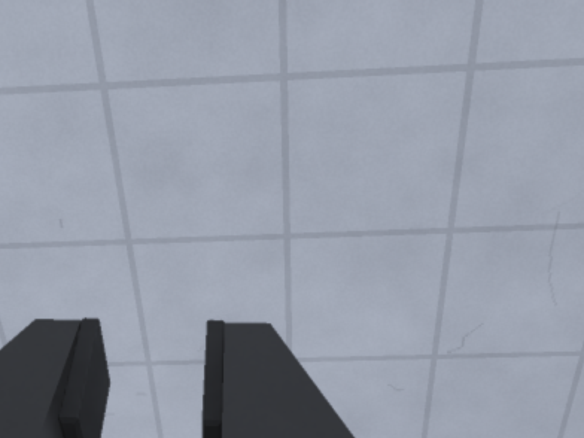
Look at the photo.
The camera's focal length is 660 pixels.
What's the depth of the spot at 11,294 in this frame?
8.4 in
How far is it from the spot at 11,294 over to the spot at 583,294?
7.4 in
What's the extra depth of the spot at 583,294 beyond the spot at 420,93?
1.3 in
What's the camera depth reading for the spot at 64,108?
7.3 in
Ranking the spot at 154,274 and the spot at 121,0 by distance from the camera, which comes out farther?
the spot at 154,274
